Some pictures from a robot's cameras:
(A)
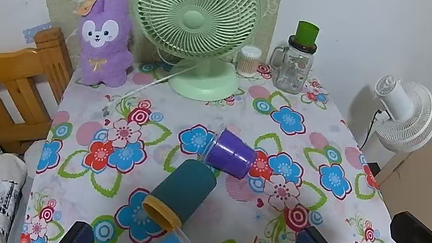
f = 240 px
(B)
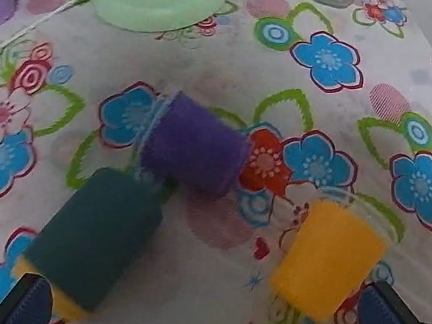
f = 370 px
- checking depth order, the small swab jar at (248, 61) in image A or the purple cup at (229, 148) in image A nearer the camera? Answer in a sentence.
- Between the small swab jar at (248, 61) in image A and the purple cup at (229, 148) in image A, the lens is nearest to the purple cup.
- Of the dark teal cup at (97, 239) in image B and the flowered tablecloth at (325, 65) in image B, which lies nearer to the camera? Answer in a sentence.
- In the comparison between the dark teal cup at (97, 239) in image B and the flowered tablecloth at (325, 65) in image B, the closer to the camera is the dark teal cup.
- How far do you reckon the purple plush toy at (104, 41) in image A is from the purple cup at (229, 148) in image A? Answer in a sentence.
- In the real scene, the purple plush toy at (104, 41) in image A and the purple cup at (229, 148) in image A are separated by 36.8 cm, point to point.
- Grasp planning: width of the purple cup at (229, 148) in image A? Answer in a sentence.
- Width-wise, the purple cup at (229, 148) in image A comes in at 7.4 cm.
